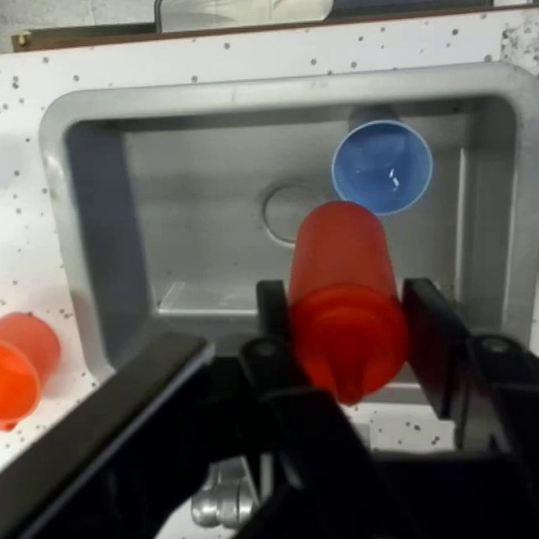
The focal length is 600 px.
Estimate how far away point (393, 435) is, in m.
0.344
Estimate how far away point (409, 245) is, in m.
0.376
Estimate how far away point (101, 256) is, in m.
0.359
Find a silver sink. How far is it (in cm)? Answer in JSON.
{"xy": [217, 95], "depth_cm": 29.2}
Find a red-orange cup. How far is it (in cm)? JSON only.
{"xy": [1, 371], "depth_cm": 35.4}
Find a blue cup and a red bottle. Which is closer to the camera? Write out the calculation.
Blue cup: at (381, 165), depth ≈ 31.5 cm
Red bottle: at (341, 243), depth ≈ 17.9 cm
Comparison: 17.9 < 31.5
Answer: red bottle
